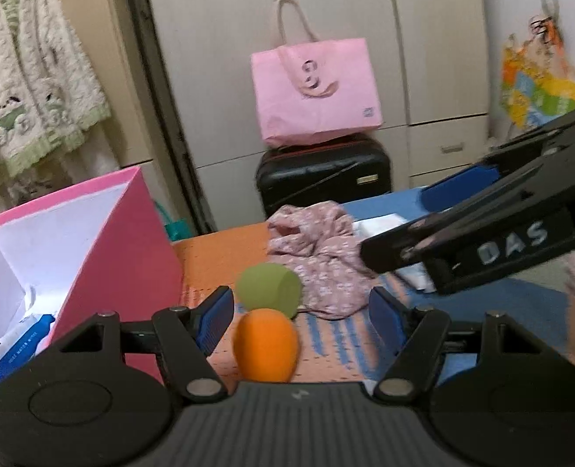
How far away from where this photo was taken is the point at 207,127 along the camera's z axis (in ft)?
3.04

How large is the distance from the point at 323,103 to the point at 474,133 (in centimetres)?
62.4

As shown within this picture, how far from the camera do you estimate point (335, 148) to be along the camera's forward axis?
835mm

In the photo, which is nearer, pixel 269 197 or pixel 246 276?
pixel 246 276

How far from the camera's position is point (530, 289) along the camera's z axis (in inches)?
7.73

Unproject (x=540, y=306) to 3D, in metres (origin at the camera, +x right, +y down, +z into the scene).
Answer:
(0.182, 0.056, 0.182)

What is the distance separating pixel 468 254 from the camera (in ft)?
0.29

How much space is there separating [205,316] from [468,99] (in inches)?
45.49

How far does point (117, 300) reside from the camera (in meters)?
0.16

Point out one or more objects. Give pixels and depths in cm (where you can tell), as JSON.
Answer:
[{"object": "pink tote bag", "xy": [316, 90], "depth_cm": 78.6}, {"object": "black suitcase", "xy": [322, 178], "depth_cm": 80.6}, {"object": "fluffy cream jacket", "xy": [17, 73]}]

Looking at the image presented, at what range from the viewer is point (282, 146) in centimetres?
87.0

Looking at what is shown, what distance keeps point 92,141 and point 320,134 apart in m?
0.76

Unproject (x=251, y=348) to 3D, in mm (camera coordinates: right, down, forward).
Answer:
(-20, 66, 179)

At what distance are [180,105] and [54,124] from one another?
388mm

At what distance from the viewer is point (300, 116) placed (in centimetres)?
80.0

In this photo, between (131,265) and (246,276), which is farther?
(246,276)

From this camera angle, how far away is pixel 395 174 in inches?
42.24

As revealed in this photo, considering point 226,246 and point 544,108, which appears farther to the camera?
point 544,108
